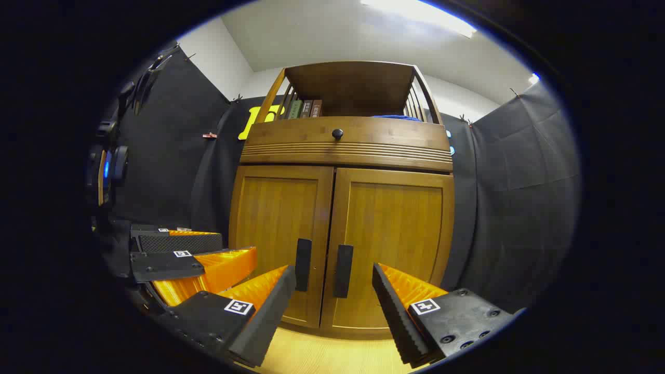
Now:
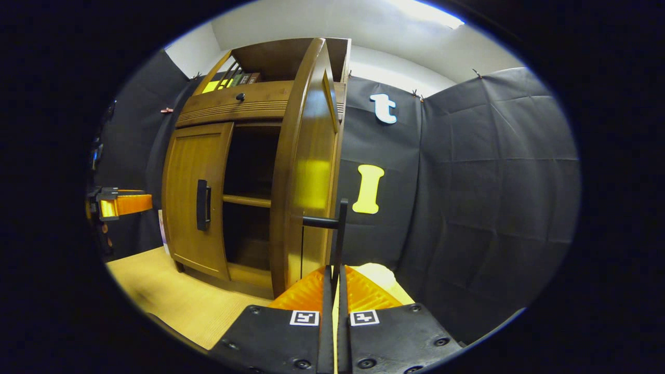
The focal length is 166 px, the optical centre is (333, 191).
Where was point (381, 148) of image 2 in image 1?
hidden
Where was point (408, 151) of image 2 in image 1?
[466, 181]
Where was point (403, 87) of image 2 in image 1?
[451, 112]
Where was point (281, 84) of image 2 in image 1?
[382, 122]
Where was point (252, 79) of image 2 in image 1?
[315, 108]
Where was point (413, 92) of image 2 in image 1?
[461, 117]
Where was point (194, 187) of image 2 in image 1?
[283, 243]
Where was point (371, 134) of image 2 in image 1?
hidden
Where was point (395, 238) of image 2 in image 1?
[456, 268]
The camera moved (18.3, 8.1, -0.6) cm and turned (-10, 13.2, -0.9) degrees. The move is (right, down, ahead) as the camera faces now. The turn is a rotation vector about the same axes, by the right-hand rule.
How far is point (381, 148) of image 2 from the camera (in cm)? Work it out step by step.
In image 1: hidden, so can't triangulate
Estimated depth ≈ 98.2 cm
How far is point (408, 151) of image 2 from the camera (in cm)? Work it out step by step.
In image 1: (466, 181)
Lens distortion: too large to triangulate
Estimated depth ≈ 101.9 cm
